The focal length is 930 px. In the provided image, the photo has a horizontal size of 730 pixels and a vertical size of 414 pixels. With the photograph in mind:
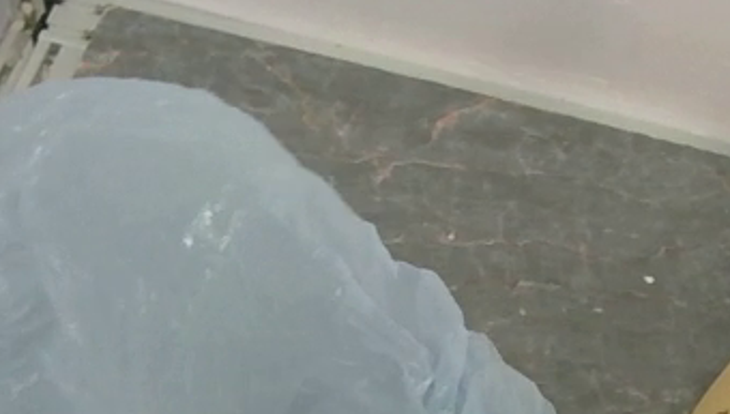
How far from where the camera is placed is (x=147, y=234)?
0.512ft

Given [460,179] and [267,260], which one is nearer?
[267,260]

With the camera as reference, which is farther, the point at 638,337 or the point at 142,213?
the point at 638,337

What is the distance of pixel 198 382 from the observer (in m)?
0.149

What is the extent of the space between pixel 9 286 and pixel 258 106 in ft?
1.953

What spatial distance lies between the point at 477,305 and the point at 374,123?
0.178 meters

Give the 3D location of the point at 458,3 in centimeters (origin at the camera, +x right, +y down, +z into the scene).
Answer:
(7.7, -16.2, 75.7)

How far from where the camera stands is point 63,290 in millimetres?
157

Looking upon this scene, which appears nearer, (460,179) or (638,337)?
(638,337)

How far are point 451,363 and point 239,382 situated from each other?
36mm

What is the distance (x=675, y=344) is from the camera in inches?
26.26

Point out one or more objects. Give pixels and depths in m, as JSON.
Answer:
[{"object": "blue bag", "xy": [99, 339], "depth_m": 0.155}]

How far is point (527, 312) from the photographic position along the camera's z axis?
26.30 inches

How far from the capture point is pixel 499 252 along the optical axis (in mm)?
696

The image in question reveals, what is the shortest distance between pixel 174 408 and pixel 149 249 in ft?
0.086

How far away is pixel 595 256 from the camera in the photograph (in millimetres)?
704

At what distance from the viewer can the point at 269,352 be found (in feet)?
0.475

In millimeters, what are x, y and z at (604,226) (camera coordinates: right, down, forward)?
(190, 15, 722)
